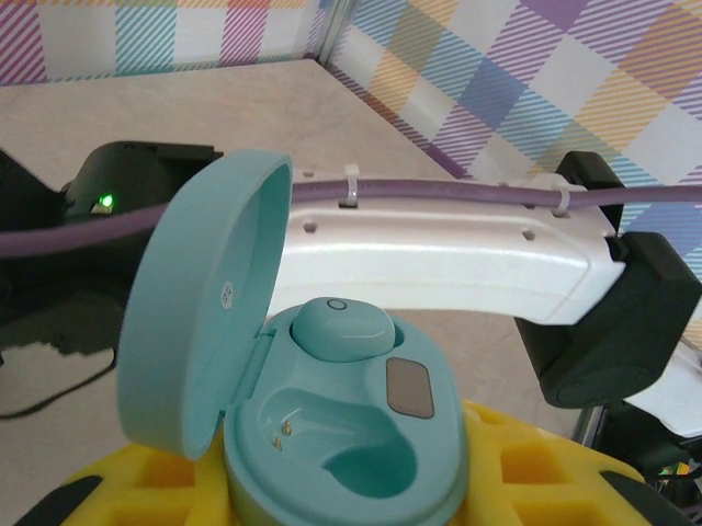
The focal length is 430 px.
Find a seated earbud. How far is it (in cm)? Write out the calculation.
Pixel: (337, 329)
Opposite edges: (292, 330), (394, 330)
Apparent span = 394 - 292 = 102 px
Real span ≈ 2.1 cm
Depth = focal length · real span / apparent span = 430 · 2.1 / 102 = 8.9 cm
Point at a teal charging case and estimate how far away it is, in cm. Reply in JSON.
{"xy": [352, 438], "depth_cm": 7.1}
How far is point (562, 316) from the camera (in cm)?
20.3
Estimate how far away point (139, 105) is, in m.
0.55
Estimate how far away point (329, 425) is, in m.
0.07
